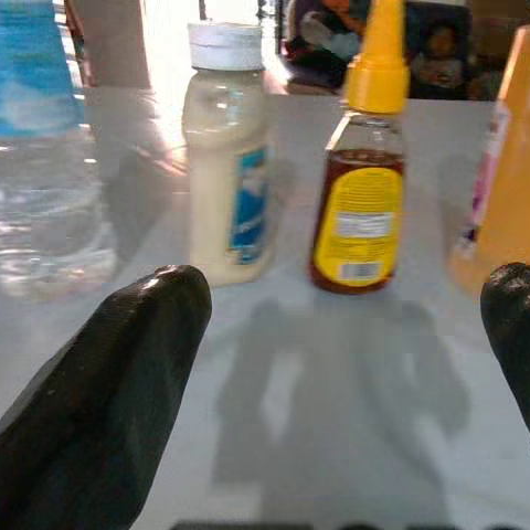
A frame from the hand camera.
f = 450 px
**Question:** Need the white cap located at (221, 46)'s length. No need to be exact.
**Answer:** 3 cm

